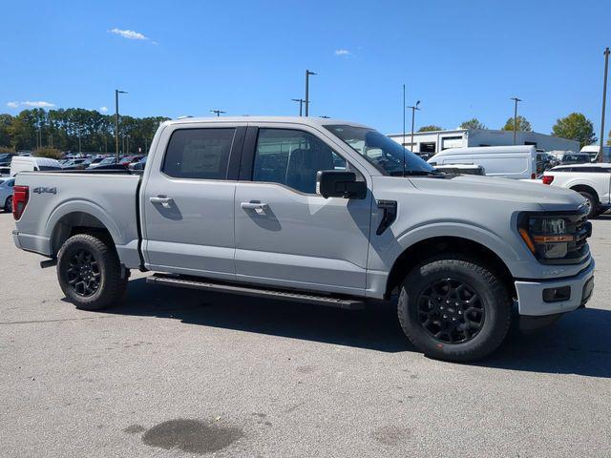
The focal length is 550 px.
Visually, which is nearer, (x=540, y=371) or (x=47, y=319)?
(x=540, y=371)

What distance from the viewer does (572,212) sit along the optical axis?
4250mm

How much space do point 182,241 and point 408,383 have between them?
2565 mm

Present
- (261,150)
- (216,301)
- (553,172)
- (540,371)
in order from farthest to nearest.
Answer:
(553,172) > (216,301) > (261,150) > (540,371)

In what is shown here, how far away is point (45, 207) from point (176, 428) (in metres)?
3.81

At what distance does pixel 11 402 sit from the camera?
3803mm

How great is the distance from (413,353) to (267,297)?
54.4 inches

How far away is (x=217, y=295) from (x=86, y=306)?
154 cm

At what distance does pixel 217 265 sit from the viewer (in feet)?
17.1

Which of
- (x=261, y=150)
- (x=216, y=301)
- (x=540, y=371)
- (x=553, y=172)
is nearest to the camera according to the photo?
(x=540, y=371)

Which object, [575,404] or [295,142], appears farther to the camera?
[295,142]

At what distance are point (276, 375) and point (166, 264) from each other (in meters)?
1.90

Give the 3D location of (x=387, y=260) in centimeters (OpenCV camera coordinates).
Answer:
(68, 26, 454)

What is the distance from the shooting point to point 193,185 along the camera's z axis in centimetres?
529

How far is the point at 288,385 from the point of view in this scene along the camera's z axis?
4.05m

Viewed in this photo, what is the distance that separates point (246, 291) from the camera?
506 cm

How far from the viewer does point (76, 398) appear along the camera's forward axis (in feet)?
12.6

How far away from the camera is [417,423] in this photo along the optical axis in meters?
3.45

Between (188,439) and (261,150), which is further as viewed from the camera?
(261,150)

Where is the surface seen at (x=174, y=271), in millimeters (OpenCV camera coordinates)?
(-1321, 428, 5496)

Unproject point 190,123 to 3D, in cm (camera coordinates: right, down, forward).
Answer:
(-117, -108, 557)

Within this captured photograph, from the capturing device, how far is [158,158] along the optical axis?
18.2ft

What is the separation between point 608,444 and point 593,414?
15.5 inches
